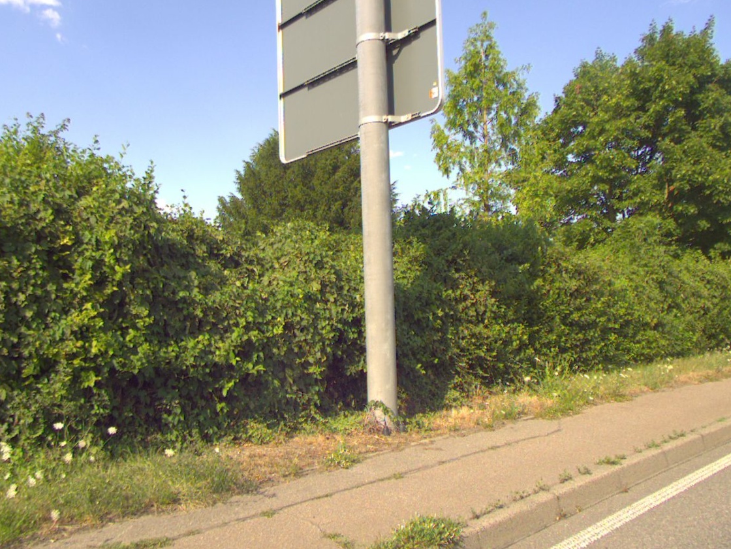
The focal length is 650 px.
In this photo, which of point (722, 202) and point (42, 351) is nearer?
point (42, 351)

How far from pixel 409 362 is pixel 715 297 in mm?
10997

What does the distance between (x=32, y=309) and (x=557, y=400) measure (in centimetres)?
610

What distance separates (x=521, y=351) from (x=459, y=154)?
32.2 feet

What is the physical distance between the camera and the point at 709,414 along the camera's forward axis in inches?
310

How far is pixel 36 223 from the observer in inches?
180

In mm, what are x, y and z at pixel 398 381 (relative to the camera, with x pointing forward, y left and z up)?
(6601, -311, -1035)

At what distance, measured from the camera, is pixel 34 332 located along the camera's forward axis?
14.4ft

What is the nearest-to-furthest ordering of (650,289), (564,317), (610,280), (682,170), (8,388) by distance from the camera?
(8,388) < (564,317) < (610,280) < (650,289) < (682,170)

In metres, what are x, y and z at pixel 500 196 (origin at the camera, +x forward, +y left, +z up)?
(18.05, -3.52, 1.99)

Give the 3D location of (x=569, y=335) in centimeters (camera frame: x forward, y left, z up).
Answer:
(1034, -303, -89)

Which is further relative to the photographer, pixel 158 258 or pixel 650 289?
pixel 650 289

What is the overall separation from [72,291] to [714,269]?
15.3 m

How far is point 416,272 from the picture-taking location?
8.03 m

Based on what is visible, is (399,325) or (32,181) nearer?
(32,181)

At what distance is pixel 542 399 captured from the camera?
331 inches

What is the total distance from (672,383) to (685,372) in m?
1.19

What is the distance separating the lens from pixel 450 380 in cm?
811

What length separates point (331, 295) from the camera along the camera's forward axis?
6905mm

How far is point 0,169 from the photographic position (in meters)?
4.59

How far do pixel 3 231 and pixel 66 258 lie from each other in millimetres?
526

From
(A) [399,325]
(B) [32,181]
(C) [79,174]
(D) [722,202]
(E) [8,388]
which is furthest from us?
(D) [722,202]

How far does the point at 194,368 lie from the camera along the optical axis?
17.5 feet
